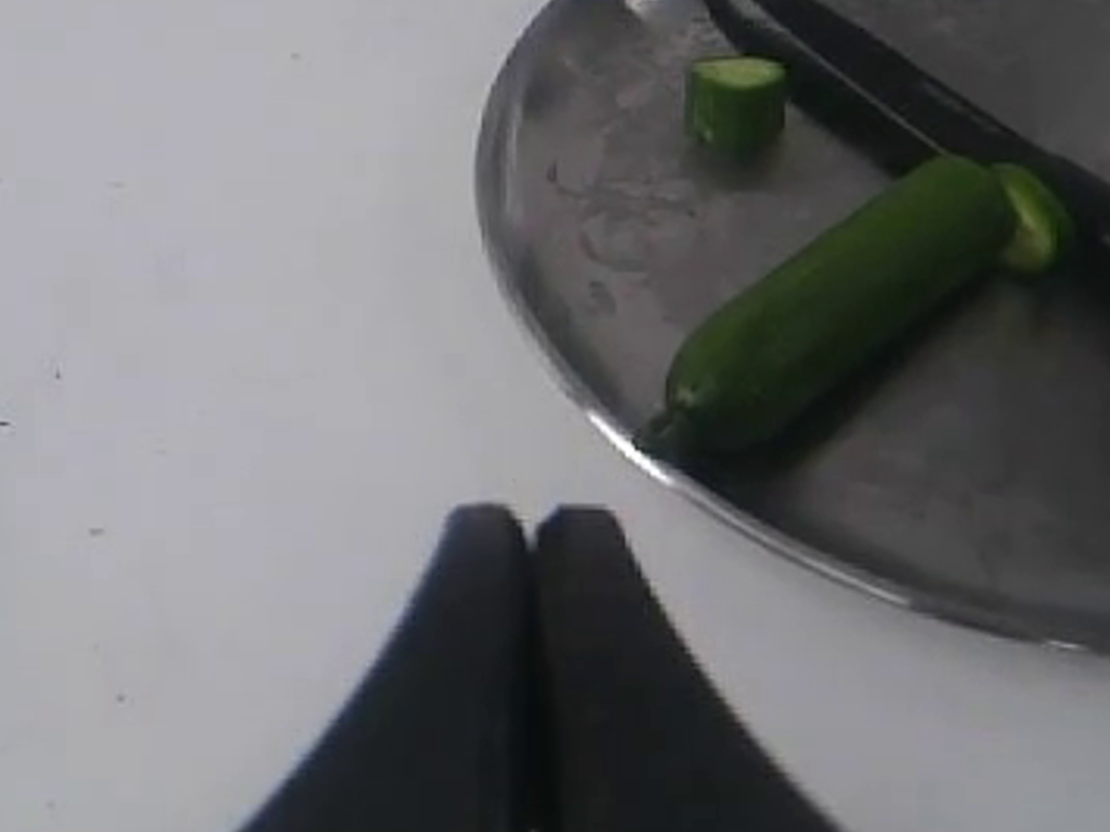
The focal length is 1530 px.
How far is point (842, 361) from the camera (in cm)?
30.6
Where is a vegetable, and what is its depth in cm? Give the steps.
Location: (736, 98)
Edge pixels: (736, 57), (736, 161)
Size in the image = 161 - 57 = 104 px
Physical size ≈ 2.5 cm
Depth = focal length · physical size / size in the image = 1530 · 2.5 / 104 = 36.8 cm
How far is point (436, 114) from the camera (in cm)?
38.8
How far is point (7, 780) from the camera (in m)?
0.259
